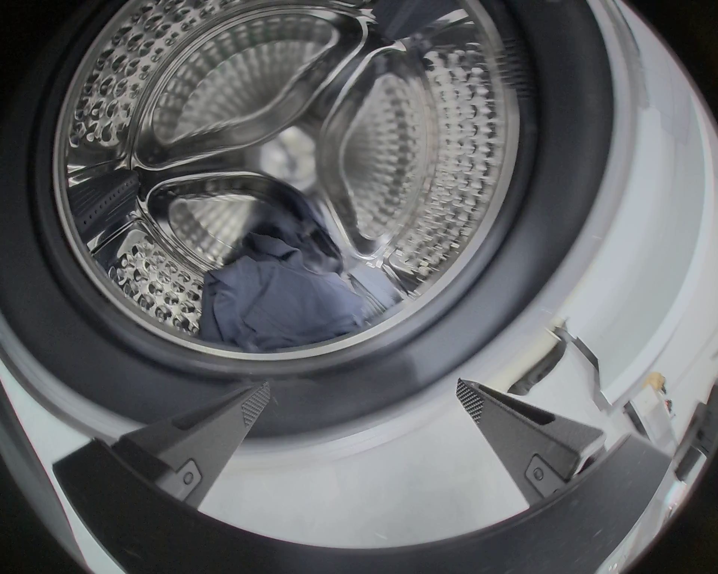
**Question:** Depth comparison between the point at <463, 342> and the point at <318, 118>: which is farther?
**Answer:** the point at <318, 118>

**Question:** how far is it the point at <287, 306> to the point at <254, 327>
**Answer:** 4 centimetres

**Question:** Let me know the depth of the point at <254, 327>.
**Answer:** 18 centimetres

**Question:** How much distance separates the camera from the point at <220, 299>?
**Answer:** 19 centimetres

